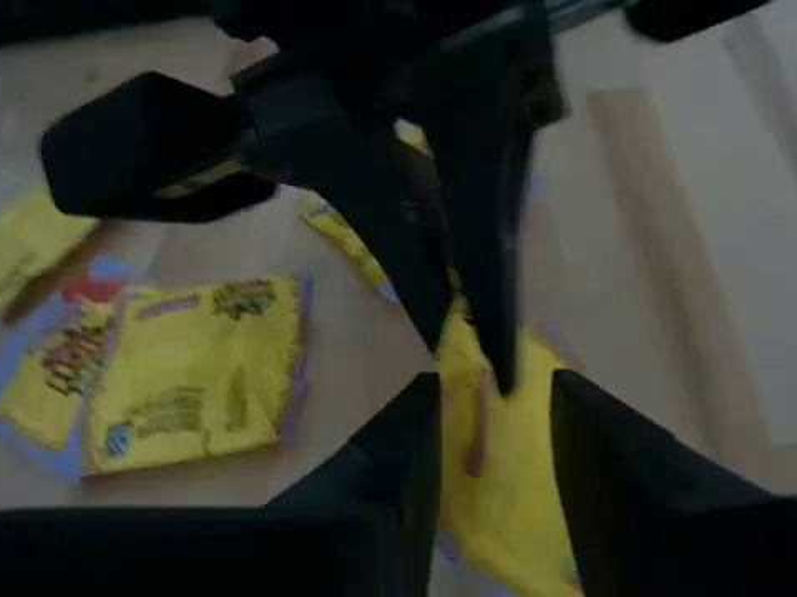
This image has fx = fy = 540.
Give me the width of the yellow candy packet located at 200,388, please.
[1] 7.0 cm
[2] 3.2 cm
[3] 4.7 cm
Answer: 1
